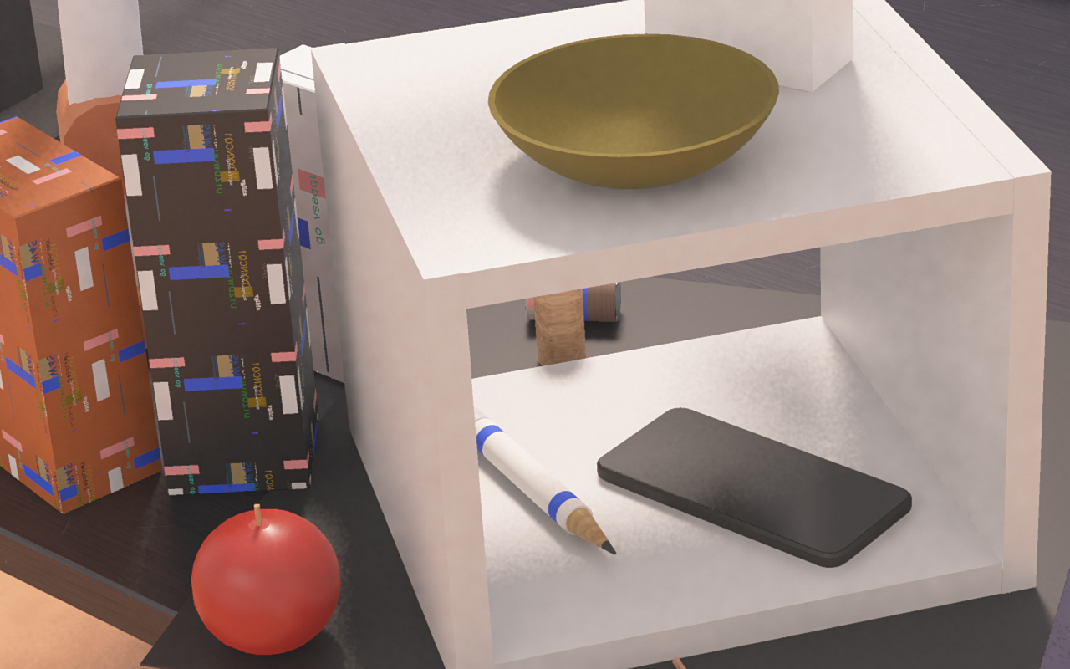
the phone z-depth: 4.5 feet
the box at x=220, y=269 size along longest axis: 0.7 feet
the bowl at x=634, y=107 ↔ the phone at x=756, y=487 distance: 0.7 feet
